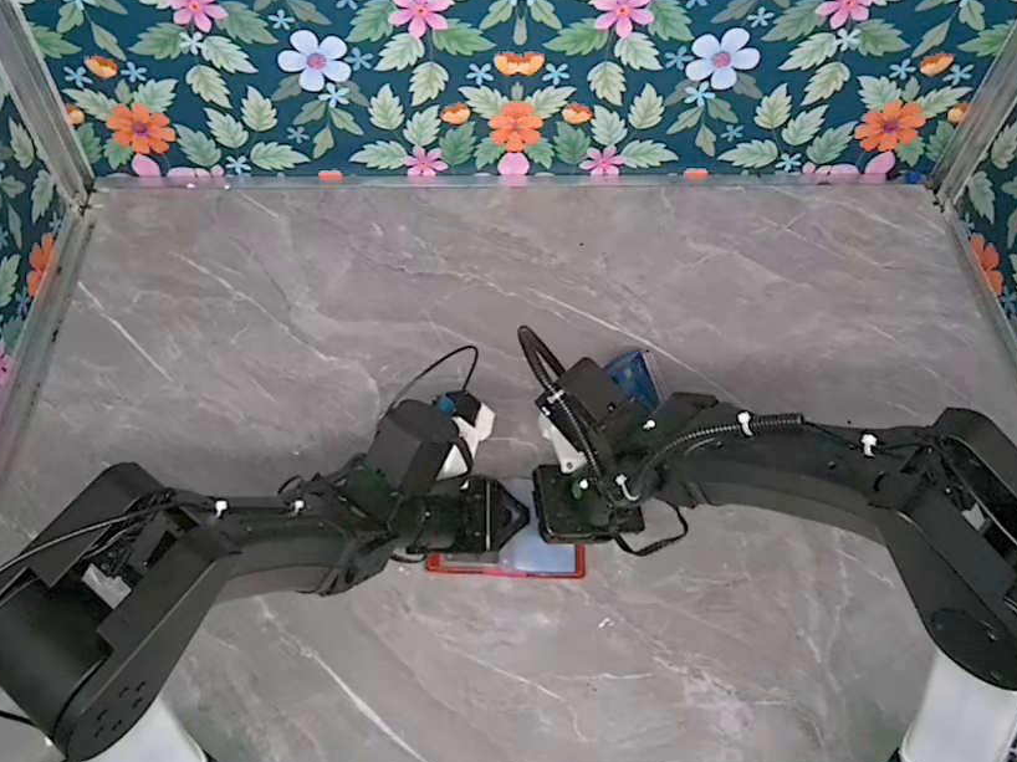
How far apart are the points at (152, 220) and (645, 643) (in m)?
0.797
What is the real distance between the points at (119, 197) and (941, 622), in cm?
108.3
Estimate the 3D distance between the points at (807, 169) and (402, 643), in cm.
82.8
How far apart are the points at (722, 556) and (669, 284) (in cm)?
34.8
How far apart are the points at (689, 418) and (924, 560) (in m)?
0.213
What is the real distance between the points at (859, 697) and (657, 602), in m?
0.193
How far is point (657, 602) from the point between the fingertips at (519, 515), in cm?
15.5
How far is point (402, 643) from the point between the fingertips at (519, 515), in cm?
16.3
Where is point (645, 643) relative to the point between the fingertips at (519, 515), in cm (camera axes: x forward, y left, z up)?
-4.4, -11.8, -10.9
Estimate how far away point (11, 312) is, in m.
1.129
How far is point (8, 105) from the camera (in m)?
1.116
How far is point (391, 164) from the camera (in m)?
1.257
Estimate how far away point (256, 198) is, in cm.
122.8
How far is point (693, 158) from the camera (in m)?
1.250
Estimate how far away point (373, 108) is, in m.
1.177
